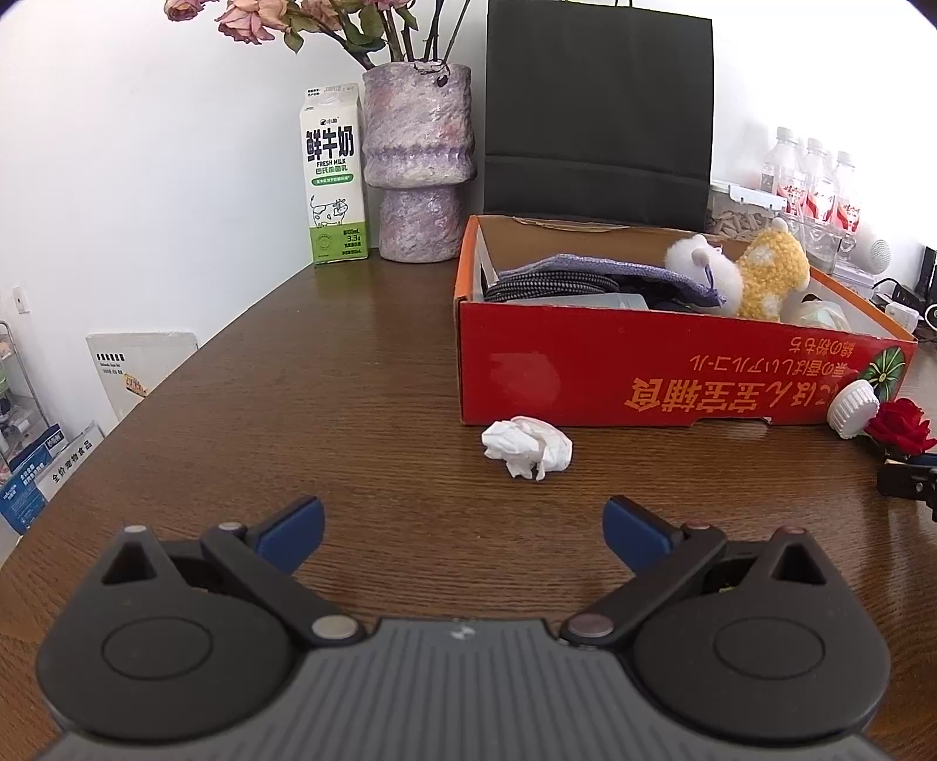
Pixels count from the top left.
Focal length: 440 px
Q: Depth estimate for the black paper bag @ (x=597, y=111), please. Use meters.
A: 0.381 m.
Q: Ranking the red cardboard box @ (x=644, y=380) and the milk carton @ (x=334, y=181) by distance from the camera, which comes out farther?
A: The milk carton is the more distant one.
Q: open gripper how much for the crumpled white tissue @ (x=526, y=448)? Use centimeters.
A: 2.8 cm or so.
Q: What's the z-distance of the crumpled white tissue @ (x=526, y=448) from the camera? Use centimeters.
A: The crumpled white tissue @ (x=526, y=448) sits about 18.7 cm away.
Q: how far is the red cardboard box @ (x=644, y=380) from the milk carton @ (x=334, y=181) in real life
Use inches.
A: Roughly 17.4 in.
